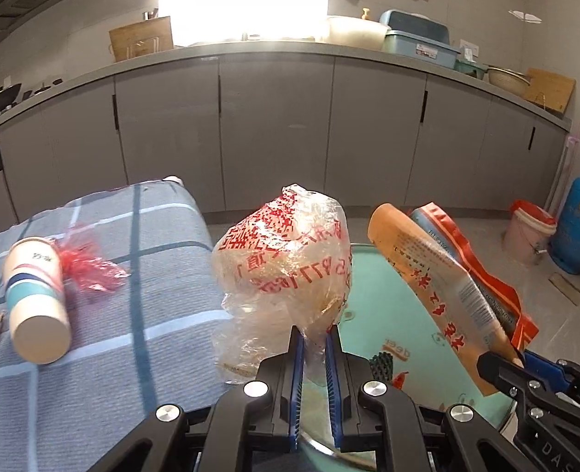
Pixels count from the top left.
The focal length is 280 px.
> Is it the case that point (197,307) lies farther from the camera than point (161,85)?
No
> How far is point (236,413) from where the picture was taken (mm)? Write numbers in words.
Sixty-two millimetres
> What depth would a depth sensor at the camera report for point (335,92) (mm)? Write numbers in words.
One thousand ten millimetres
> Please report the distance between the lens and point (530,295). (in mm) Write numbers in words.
Nine hundred nine millimetres
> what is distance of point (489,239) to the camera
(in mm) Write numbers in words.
One thousand two hundred sixty-five millimetres
